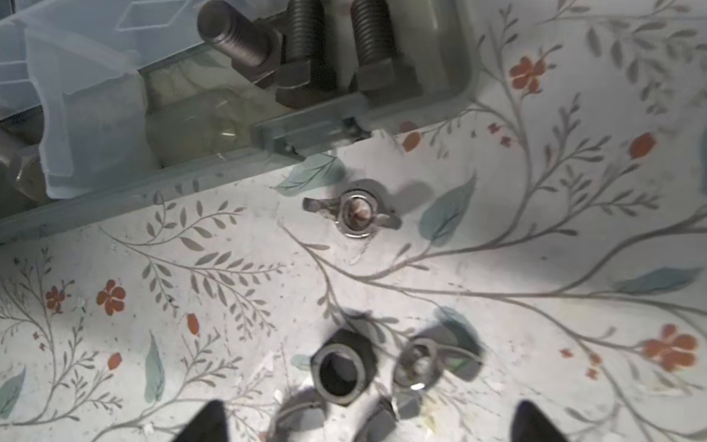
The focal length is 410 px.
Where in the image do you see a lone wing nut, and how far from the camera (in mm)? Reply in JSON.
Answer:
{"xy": [355, 213], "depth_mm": 176}

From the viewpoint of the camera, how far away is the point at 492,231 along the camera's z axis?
0.161m

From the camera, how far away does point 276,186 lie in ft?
0.613

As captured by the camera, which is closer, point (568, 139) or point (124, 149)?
point (568, 139)

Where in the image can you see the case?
(123, 213)

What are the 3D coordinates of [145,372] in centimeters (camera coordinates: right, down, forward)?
(-10.1, 6.8, 21.1)

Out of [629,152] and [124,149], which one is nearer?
[629,152]

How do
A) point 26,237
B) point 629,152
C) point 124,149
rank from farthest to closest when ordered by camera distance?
point 26,237
point 124,149
point 629,152

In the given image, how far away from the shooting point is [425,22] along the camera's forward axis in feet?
0.530

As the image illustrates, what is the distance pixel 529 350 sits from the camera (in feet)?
0.521

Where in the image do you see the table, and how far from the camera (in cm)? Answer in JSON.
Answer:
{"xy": [629, 225], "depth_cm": 14.6}

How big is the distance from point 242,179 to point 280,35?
0.061 metres

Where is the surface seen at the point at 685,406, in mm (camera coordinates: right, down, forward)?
(118, 61, 144)

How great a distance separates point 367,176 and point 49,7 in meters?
0.126

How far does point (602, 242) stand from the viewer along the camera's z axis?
149 mm

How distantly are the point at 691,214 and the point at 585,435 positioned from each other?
85 mm

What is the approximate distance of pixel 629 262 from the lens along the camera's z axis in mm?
147

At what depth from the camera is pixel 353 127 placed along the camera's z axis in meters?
0.132

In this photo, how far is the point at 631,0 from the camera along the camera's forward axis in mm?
142

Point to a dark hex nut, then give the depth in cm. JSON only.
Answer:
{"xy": [344, 371], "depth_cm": 17.8}

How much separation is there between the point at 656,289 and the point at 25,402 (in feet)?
0.999
